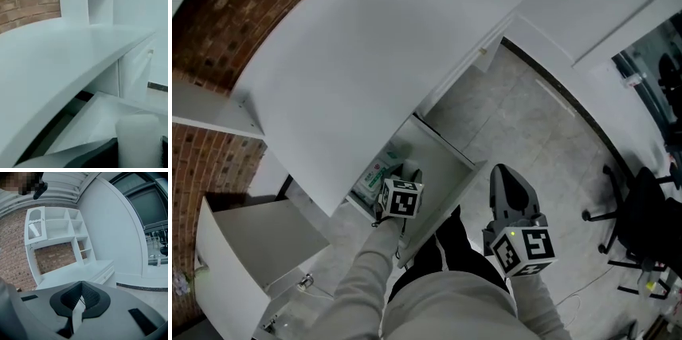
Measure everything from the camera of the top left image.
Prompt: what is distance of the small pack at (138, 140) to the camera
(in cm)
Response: 6.4 cm

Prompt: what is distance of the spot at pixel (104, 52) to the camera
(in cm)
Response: 16.1 cm

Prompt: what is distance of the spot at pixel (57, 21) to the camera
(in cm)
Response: 64.1 cm

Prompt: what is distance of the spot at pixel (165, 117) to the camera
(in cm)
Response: 16.1 cm

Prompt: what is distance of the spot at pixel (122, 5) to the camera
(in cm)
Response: 79.2 cm

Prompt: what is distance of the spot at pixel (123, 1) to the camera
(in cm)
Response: 76.4 cm

